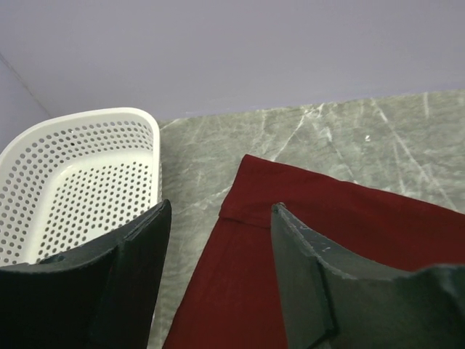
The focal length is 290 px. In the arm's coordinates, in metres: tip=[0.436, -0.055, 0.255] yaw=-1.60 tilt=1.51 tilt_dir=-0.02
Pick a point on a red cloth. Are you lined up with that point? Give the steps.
Red cloth: at (229, 309)
Going straight down, the gripper lands at: (248, 305)
Offset right in the image ~ -0.023 m
Offset up in the image ~ -0.004 m
Image right, in the arm's axes = (cos(yaw), sin(yaw)) = (cos(-1.60), sin(-1.60)) = (-0.029, -1.000)
Image up, in the arm's axes = (-sin(yaw), cos(yaw)) = (1.000, -0.029)
Move = offset right * image right + offset up * image up = -0.023 * (-0.029, -1.000) + (-0.004) * (1.000, -0.029) = (-0.003, 0.023) m
New position = tip + move = (0.436, -0.055) + (-0.003, 0.023) = (0.433, -0.032) m
Distance to move = sqrt((-0.003)**2 + 0.023**2) = 0.023 m
Lined up (within 0.02 m)? 0.023 >= 0.02, so no
